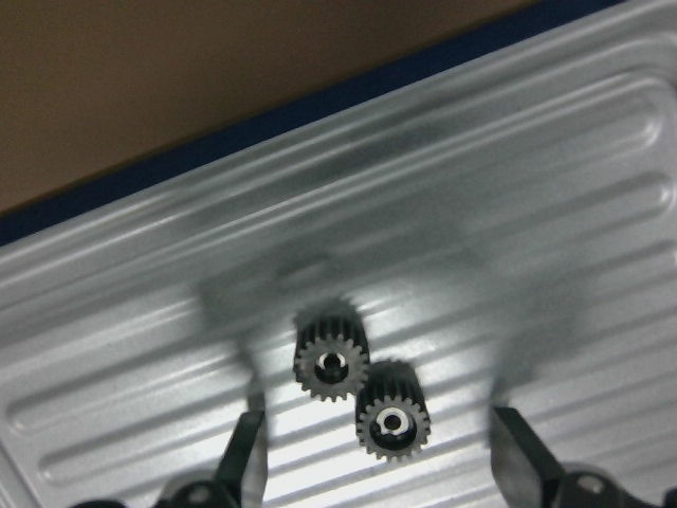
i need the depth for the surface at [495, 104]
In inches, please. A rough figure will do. 5 in.
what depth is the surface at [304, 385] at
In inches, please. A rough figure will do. 5 in.
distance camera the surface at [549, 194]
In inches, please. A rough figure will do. 5 in.
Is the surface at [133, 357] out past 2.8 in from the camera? Yes.
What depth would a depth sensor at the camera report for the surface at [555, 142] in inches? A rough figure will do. 5 in.
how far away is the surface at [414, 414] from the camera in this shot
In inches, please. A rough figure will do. 5 in.
